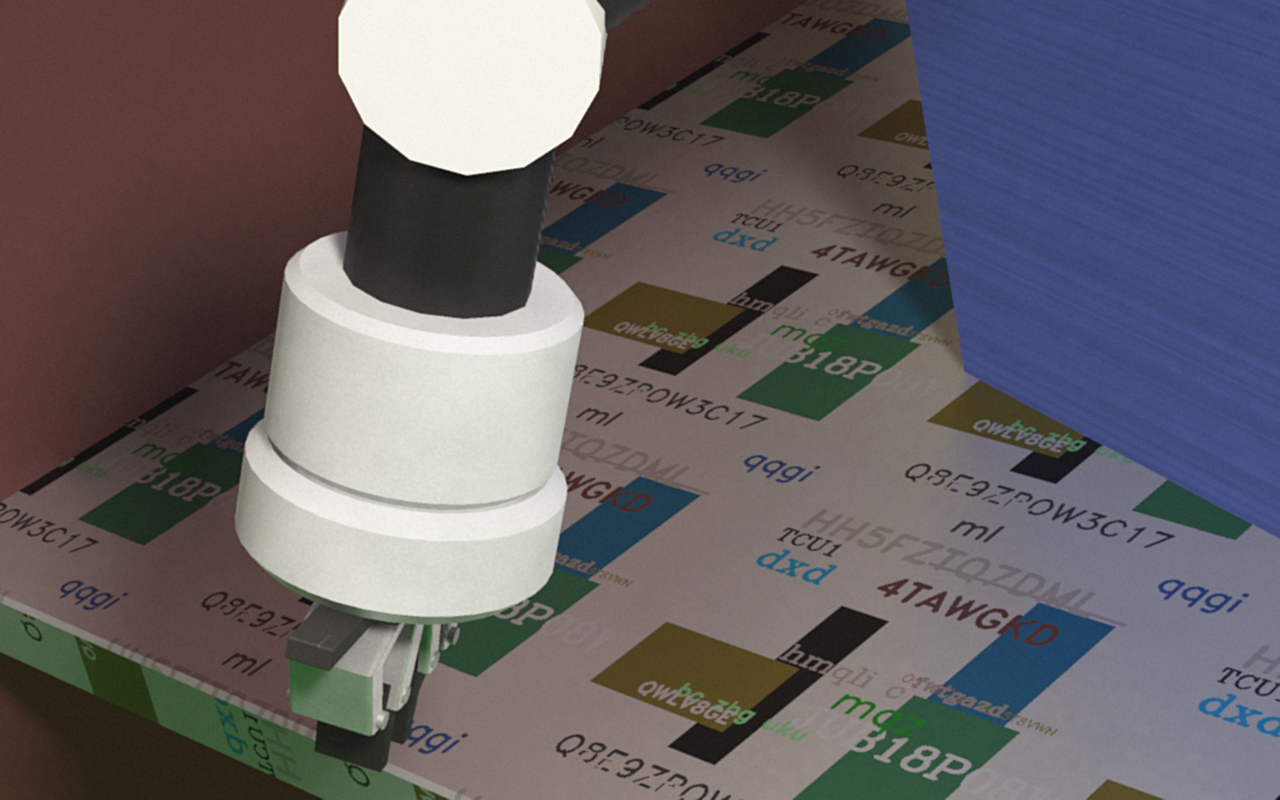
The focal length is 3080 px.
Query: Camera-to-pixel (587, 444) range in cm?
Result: Depth: 113.2 cm.
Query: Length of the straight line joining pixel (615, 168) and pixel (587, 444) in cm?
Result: Estimated: 23.7 cm.
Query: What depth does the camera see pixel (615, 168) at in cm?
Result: 133.8 cm.
